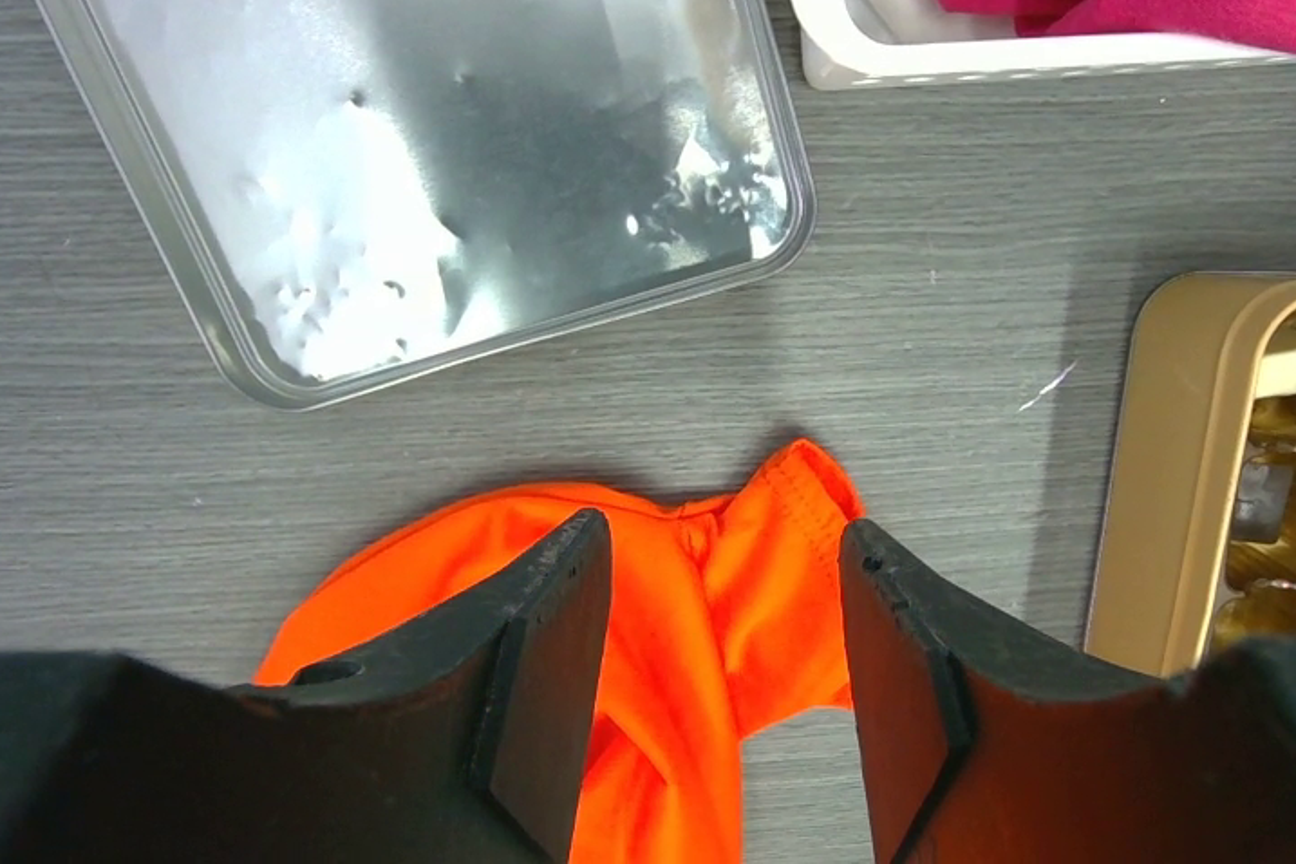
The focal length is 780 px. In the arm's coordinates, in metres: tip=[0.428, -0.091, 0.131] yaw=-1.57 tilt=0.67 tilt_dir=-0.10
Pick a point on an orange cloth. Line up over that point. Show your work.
Orange cloth: pixel (693, 595)
Going straight down, the gripper lands at: (702, 419)
Gap right in the image ≈ -0.004 m
Gap up in the image ≈ -0.054 m
Image right, in the arm's axes = (cos(yaw), sin(yaw)) = (cos(-1.57), sin(-1.57)) = (0.001, -1.000)
Image up, in the arm's axes = (-sin(yaw), cos(yaw)) = (1.000, 0.001)
Move = gap right × image right + gap up × image up = -0.004 × (0.001, -1.000) + (-0.054) × (1.000, 0.001) = (-0.054, 0.004) m
Target = tip + move = (0.428, -0.091) + (-0.054, 0.004) = (0.374, -0.087) m
Length of the move = √((-0.054)² + 0.004²) = 0.054 m
Already lined up (within 0.02 m)? 0.054 ≥ 0.02, so no
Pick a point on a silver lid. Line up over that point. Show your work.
Silver lid: pixel (458, 159)
Going straight down, the gripper lands at: (702, 419)
Gap right in the image ≈ -0.072 m
Gap up in the image ≈ 0.080 m
Image right, in the arm's axes = (cos(yaw), sin(yaw)) = (cos(-1.57), sin(-1.57)) = (0.001, -1.000)
Image up, in the arm's axes = (-sin(yaw), cos(yaw)) = (1.000, 0.001)
Move = gap right × image right + gap up × image up = -0.072 × (0.001, -1.000) + 0.080 × (1.000, 0.001) = (0.080, 0.072) m
Target = tip + move = (0.428, -0.091) + (0.080, 0.072) = (0.508, -0.019) m
Length of the move = √(0.080² + 0.072²) = 0.108 m
Already lined up (within 0.02 m)? 0.108 ≥ 0.02, so no
